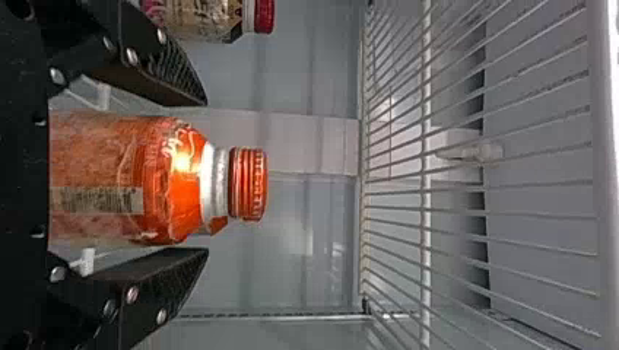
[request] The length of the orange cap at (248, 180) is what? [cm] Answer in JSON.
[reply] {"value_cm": 3.7}
